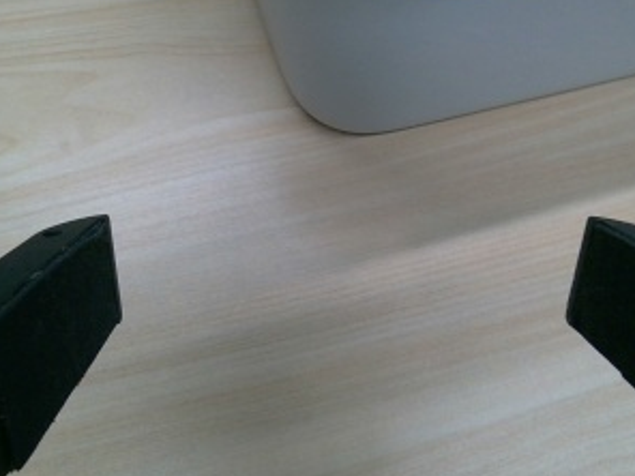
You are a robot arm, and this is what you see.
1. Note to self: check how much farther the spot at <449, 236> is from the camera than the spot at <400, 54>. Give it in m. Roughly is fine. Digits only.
0.04
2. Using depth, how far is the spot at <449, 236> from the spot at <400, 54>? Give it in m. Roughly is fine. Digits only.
0.07
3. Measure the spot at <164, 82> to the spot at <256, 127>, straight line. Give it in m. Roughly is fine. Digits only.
0.04
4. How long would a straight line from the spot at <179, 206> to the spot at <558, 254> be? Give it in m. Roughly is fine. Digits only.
0.13
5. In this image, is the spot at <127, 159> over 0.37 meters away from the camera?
no
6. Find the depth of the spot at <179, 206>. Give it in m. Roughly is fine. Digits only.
0.16
